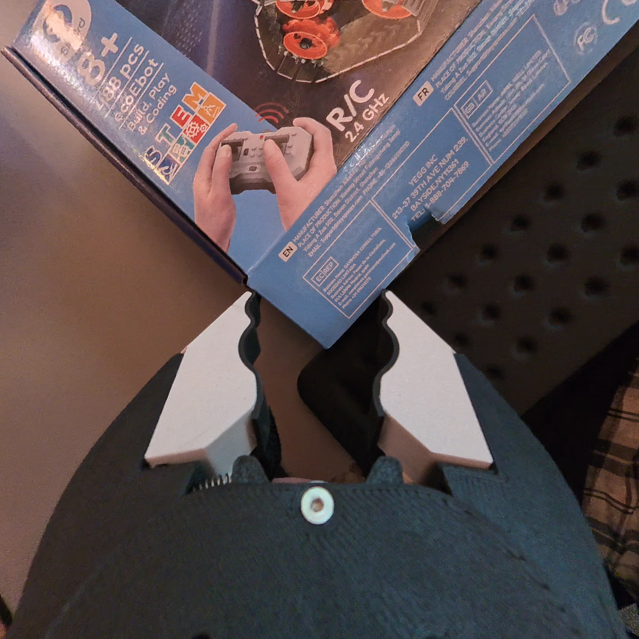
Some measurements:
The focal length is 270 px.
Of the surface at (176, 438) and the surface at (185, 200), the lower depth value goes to the surface at (176, 438).
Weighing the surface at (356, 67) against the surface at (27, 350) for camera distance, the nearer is the surface at (356, 67).
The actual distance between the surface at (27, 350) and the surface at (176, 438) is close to 27.3 centimeters.
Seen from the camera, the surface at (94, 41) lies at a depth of 13.1 centimeters.
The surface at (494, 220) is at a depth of 14.4 centimeters.
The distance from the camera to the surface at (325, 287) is 13.1 centimeters.
